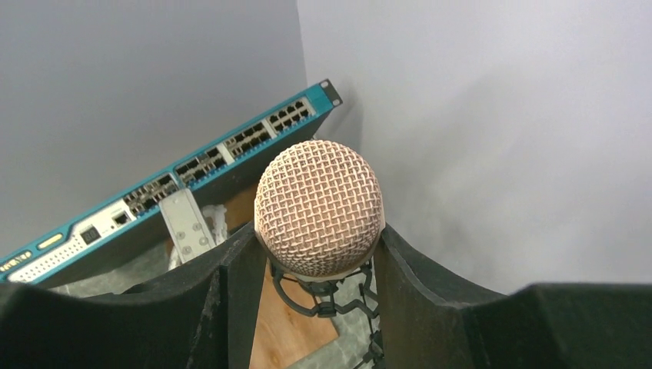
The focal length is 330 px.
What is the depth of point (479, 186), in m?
0.358
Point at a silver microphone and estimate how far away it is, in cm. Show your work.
Pixel: (317, 205)
Endpoints: (319, 140), (319, 280)
Size in the image = 280 − 140 = 140 px
True size ≈ 5.1 cm
Depth = focal length × true size / size in the image = 330 × 5.1 / 140 = 12.0 cm
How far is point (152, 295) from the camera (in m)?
0.064
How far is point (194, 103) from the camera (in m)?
0.610
